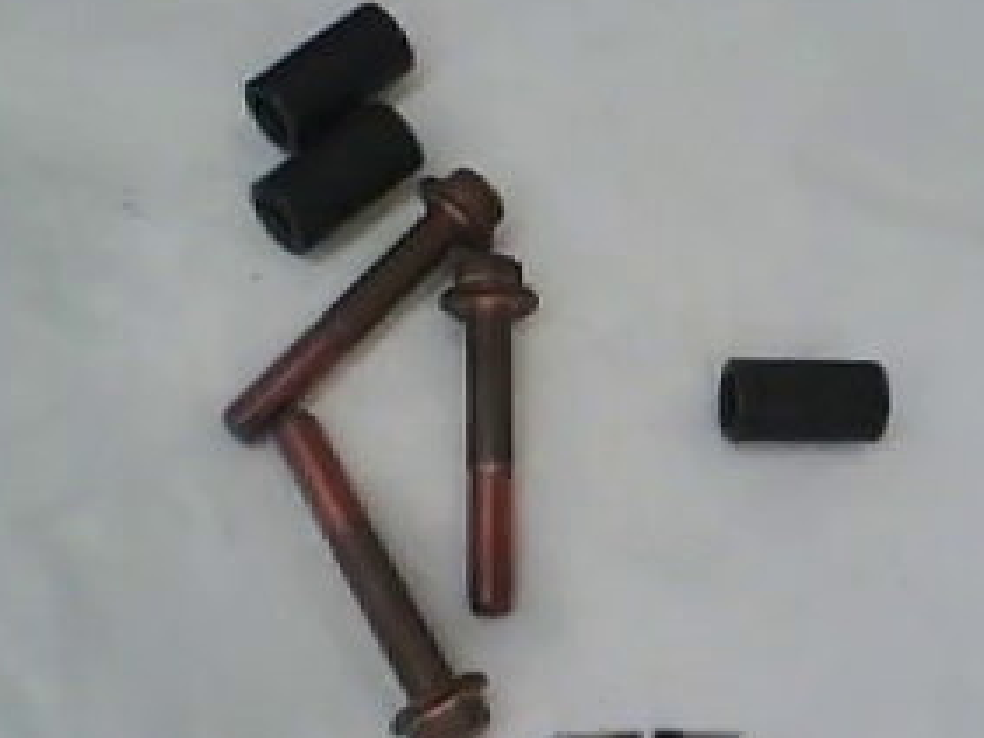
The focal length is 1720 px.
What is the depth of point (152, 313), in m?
0.35
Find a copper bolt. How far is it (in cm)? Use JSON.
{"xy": [460, 201], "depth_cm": 35.9}
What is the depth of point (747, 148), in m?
0.40
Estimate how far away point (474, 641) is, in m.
0.34
